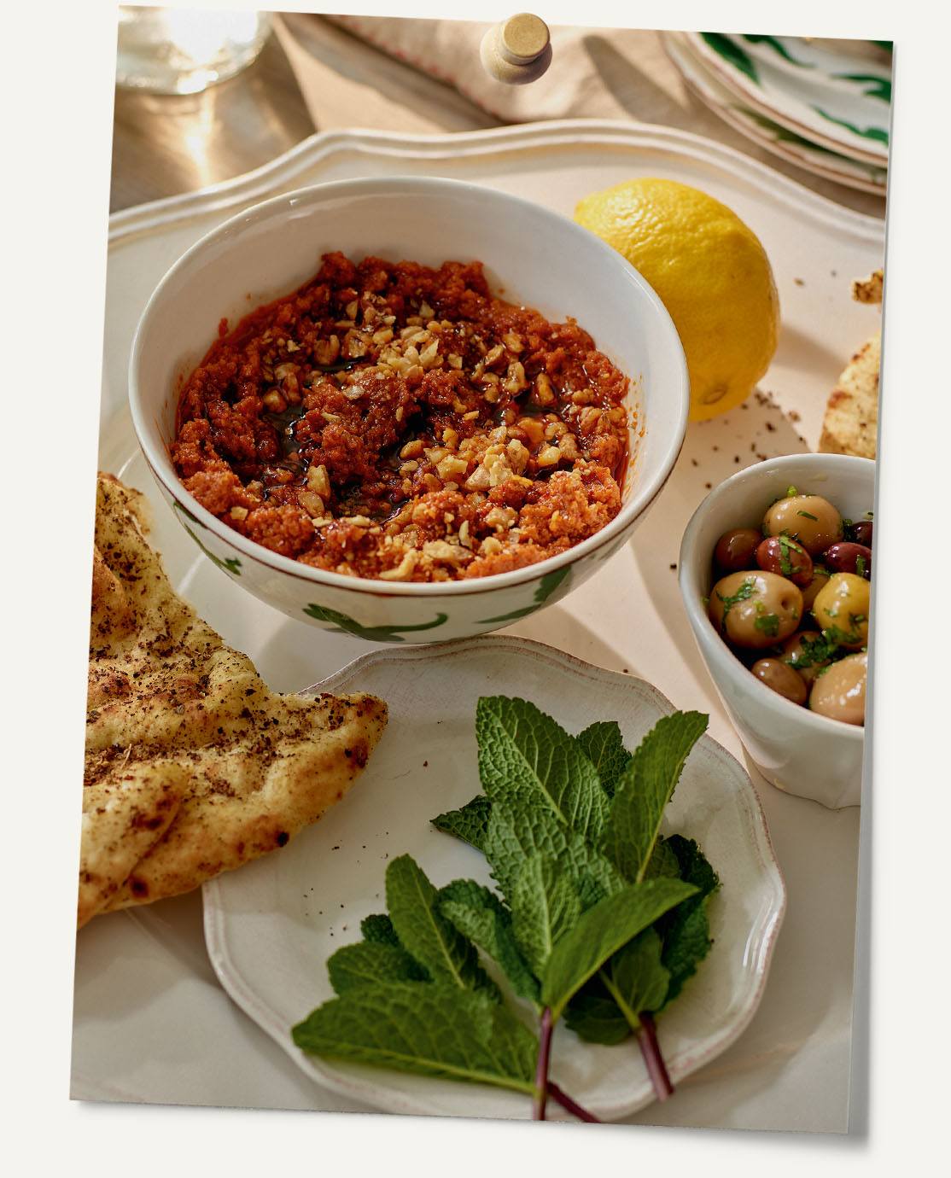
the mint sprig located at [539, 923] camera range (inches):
17
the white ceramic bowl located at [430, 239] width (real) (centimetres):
16
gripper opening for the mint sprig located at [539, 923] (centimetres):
12
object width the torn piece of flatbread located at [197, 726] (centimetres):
11
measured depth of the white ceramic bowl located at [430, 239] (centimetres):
53
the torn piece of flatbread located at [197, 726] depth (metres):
0.47
